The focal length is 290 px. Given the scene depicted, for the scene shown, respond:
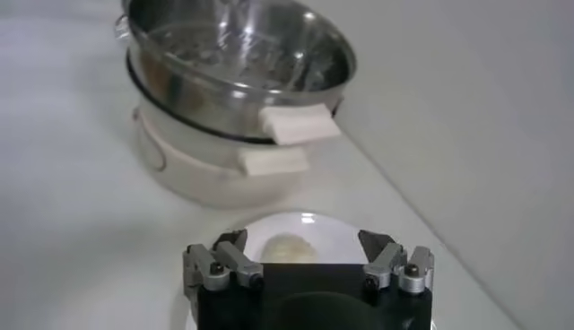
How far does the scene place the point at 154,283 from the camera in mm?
337

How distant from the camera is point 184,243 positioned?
37.4cm

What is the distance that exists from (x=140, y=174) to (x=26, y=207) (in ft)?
0.425

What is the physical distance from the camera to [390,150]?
578mm

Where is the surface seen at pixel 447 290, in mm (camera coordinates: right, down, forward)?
(231, 181, 427)

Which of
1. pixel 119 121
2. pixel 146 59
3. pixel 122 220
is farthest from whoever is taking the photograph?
pixel 119 121

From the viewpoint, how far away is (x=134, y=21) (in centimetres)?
33.9

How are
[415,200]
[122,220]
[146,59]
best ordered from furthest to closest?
[415,200], [122,220], [146,59]

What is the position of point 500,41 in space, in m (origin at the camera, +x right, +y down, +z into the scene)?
(0.285, -0.169, 0.396)

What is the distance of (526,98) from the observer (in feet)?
1.254

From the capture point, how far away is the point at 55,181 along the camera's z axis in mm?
381

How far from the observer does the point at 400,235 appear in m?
0.468

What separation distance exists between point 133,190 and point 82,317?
0.520 feet

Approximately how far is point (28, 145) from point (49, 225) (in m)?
0.135

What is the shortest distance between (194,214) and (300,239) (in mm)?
149

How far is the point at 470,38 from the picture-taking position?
426 mm

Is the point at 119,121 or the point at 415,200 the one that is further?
the point at 415,200

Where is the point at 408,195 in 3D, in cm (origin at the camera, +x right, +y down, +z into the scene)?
(21.2, 5.3, 52.7)

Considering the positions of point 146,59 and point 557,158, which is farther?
point 557,158

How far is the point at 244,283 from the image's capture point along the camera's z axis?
14.5 cm

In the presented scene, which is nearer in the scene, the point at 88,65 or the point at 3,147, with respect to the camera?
the point at 3,147

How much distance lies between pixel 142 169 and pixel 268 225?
201 mm

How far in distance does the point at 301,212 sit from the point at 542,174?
0.329 m
